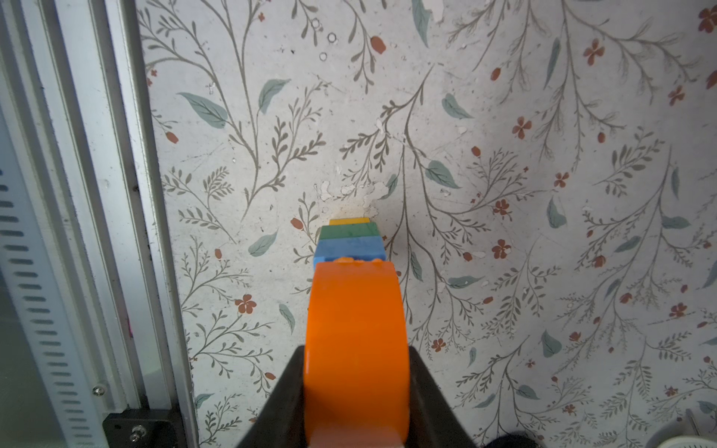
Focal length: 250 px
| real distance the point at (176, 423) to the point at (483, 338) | 33 centimeters |
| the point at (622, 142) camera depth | 19 centimeters |
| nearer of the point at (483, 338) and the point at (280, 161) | The point at (280, 161) |
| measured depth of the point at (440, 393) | 7 centimeters |
